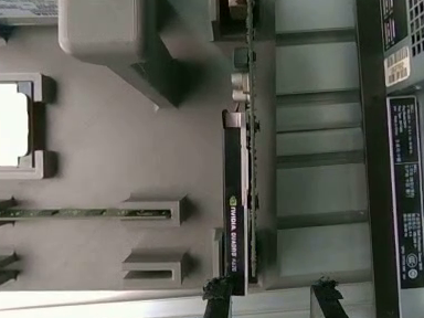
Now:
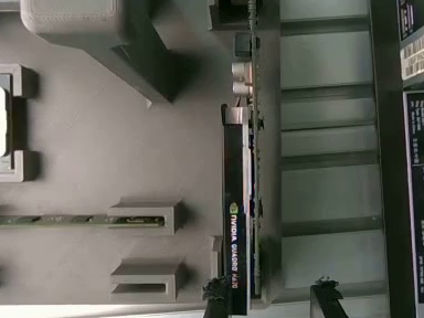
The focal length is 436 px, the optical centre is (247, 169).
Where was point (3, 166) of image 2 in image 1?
[25, 164]
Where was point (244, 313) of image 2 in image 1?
[242, 294]
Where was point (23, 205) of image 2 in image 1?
[42, 200]
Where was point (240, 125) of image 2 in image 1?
[238, 128]
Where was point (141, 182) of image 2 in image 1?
[149, 179]
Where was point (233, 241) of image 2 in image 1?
[233, 230]
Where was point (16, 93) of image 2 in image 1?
[36, 98]
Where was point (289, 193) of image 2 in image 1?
[284, 189]
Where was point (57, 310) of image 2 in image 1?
[73, 296]
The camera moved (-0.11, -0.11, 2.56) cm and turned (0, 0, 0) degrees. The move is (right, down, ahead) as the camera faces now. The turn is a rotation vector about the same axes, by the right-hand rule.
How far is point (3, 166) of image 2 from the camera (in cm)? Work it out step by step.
Match in image 1: (25, 164)
Lens distortion: small
Corrected for the turn = (25, 164) rotated by (0, 0, 0) degrees = (25, 164)
Shift in x = 25 - 3 = 22 px
Pixels from centre = 25 - 247 = -222 px
Depth = (focal length * move right - pixels from centre * move ahead) / shift = (436 * (-0.11) - (-222) * 2.56) / 22 = (-47.96 - (-568.32)) / 22 = 520.36 / 22 = 23.7 cm
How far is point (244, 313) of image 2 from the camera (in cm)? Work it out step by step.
Match in image 1: (242, 294)
Lens distortion: small
Corrected for the turn = (242, 294) rotated by (0, 0, 0) degrees = (242, 294)
Shift in y = 294 - 313 = -19 px
Pixels from centre = 294 - 169 = 125 px
Depth = (focal length * move down - pixels from centre * move ahead) / shift = (436 * (-0.11) - 125 * 2.56) / (-19) = (-47.96 - 320) / (-19) = -367.96 / (-19) = 19.4 cm
